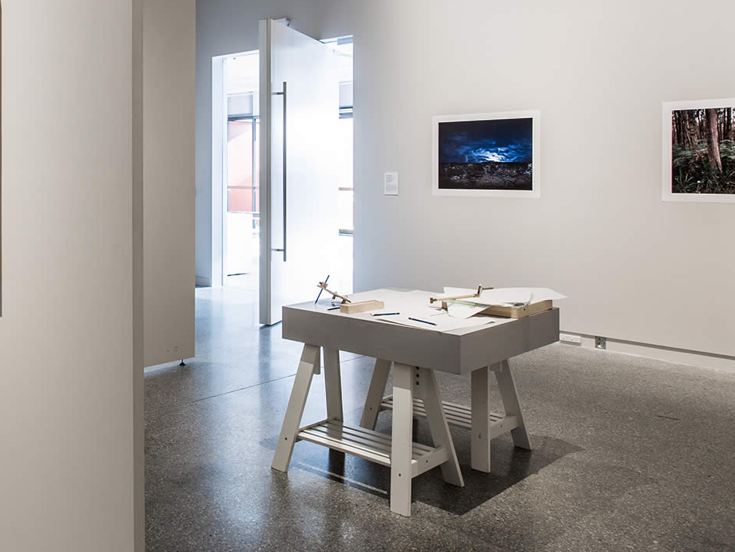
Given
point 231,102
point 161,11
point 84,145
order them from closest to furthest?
point 84,145, point 161,11, point 231,102

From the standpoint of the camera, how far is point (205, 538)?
2853 mm

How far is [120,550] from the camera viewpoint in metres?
2.05

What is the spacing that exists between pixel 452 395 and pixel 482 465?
117 cm

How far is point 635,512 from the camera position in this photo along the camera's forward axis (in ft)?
11.3

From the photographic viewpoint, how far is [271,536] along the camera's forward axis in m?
2.92

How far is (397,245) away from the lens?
7.14 metres

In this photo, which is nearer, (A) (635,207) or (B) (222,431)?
(B) (222,431)

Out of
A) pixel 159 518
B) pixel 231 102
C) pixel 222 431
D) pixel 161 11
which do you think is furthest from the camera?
pixel 231 102

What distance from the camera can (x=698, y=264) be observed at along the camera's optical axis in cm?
592

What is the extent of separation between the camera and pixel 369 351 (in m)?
3.28

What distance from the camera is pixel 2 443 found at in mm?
2410

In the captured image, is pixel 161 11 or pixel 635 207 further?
pixel 635 207

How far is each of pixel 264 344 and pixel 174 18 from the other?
261 centimetres

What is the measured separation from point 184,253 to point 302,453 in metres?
1.93

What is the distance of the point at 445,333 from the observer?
10.1 feet

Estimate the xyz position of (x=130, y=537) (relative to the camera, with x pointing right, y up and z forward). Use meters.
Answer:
(-0.63, -0.68, 2.02)

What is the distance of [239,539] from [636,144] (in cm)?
437

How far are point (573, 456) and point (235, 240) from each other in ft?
20.9

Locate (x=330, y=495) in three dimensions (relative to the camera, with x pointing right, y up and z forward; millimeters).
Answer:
(-183, -895, 3344)

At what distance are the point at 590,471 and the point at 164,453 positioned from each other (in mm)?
1915

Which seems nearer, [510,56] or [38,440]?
[38,440]

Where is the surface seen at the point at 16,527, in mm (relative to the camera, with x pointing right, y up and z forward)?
(-1129, -815, 2396)
